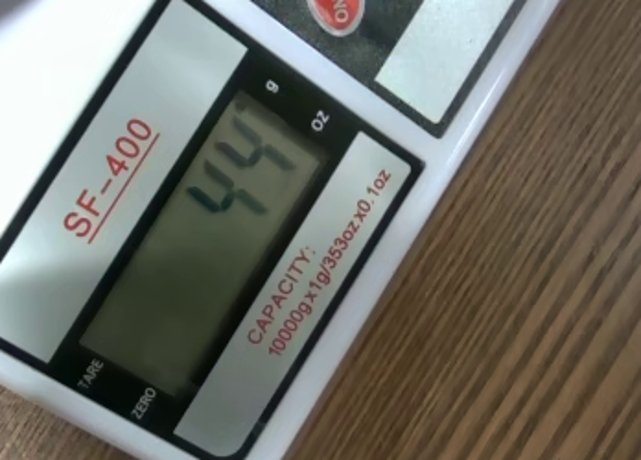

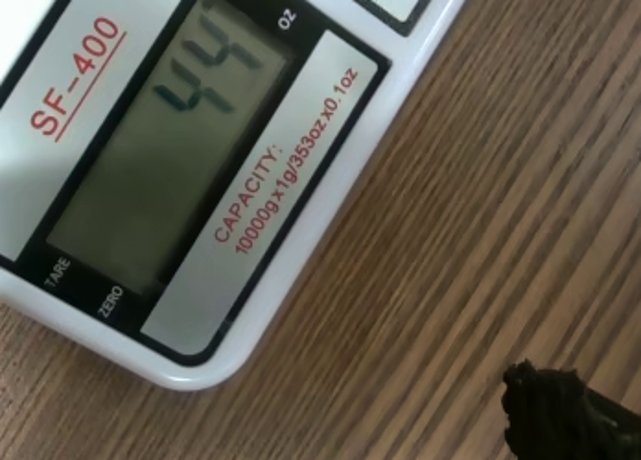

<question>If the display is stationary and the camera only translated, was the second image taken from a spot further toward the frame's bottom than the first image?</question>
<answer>Yes.</answer>
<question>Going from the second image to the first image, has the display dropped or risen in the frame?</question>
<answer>Dropped.</answer>
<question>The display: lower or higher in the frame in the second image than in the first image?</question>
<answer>Higher.</answer>
